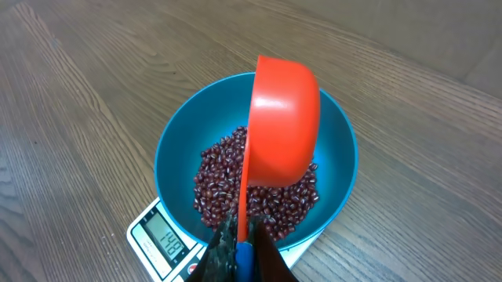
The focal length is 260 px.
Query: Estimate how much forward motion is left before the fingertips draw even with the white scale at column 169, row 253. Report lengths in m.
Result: 0.116 meters
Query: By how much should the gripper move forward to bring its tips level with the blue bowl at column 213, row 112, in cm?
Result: 18.5 centimeters
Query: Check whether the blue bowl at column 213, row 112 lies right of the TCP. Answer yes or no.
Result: no
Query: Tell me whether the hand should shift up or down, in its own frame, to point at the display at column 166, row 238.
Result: down
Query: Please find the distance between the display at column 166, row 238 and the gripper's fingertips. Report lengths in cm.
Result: 20.5 centimeters
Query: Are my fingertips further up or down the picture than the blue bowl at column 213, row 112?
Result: down
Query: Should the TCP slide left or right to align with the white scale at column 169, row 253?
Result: left
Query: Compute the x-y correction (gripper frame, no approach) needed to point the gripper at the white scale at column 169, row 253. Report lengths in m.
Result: 0.082 meters left, 0.143 meters down
